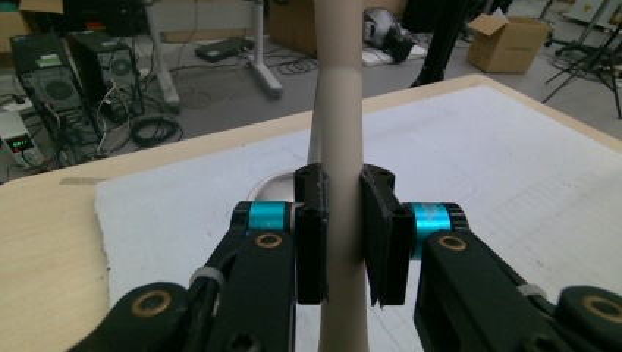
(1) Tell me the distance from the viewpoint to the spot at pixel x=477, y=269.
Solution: Approximately 0.06 m
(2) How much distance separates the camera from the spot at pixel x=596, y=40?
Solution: Approximately 3.25 m
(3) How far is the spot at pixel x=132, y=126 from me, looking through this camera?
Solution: Approximately 1.56 m
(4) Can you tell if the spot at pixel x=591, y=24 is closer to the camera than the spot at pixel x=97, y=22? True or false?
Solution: False
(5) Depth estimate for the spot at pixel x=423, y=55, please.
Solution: Approximately 2.64 m
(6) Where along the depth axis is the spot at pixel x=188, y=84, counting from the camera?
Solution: Approximately 1.94 m
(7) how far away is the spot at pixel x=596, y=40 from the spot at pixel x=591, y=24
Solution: Approximately 0.19 m
